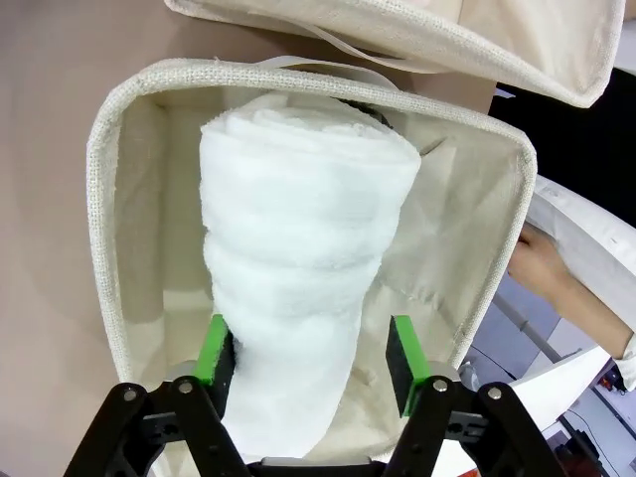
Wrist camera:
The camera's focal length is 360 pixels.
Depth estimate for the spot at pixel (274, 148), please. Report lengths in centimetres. Its depth is about 10.2 centimetres.
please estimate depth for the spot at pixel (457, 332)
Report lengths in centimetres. I'd estimate 24.4 centimetres.
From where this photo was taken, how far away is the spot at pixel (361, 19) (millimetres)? About 107 millimetres from the camera.
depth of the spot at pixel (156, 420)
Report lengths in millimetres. About 89 millimetres from the camera.
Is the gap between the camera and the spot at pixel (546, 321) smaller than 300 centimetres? yes
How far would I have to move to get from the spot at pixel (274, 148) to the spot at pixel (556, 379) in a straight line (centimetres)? Just about 107.2 centimetres.
